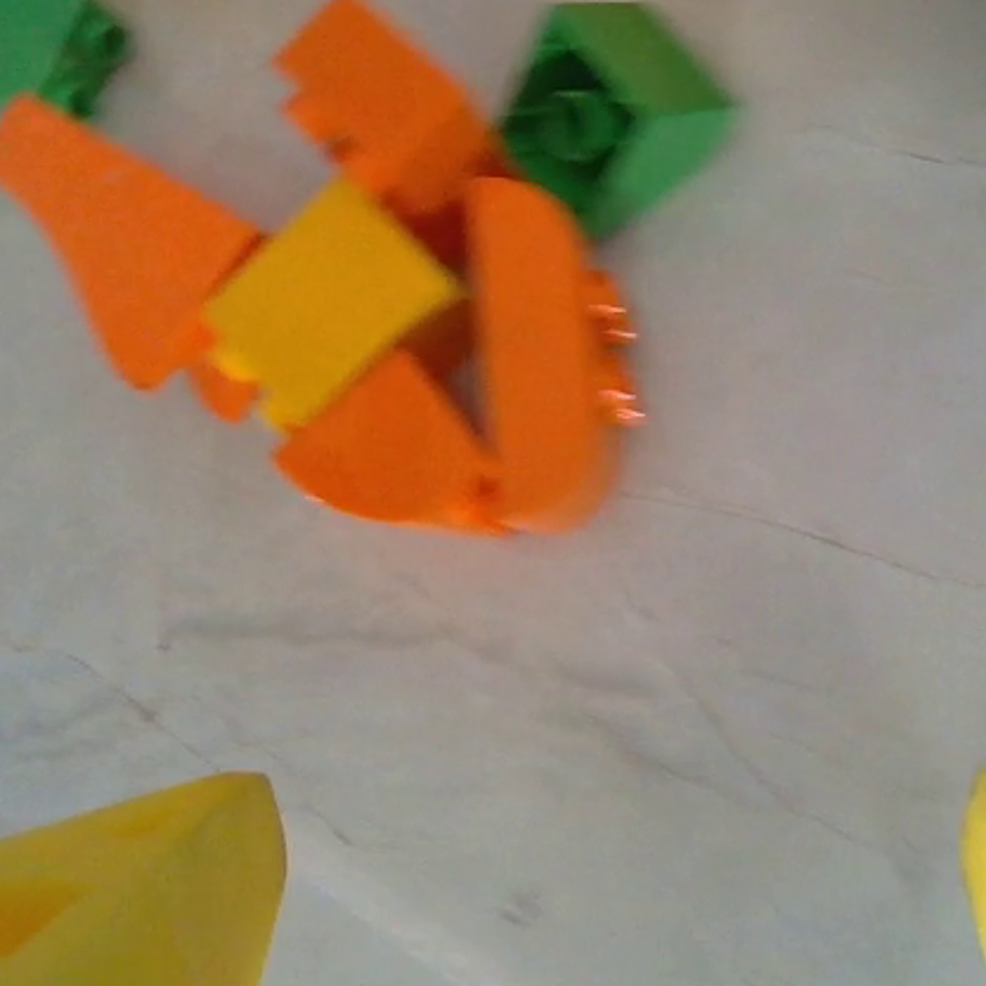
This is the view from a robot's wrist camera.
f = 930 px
Left or right: in which direction does the yellow brick at (341, 282) need to move to be horizontally centred, with the camera kept still?
right
Getting the yellow brick at (341, 282) to the green brick at (620, 112) means moving it which way on screen, right or left?
right
To drag the yellow brick at (341, 282) across to the green brick at (620, 112), does it go up or down in the image?
up
Would the fingertips overshoot the level of the green brick at (620, 112) were the gripper moved 7in forward along its axis? True or false?
True
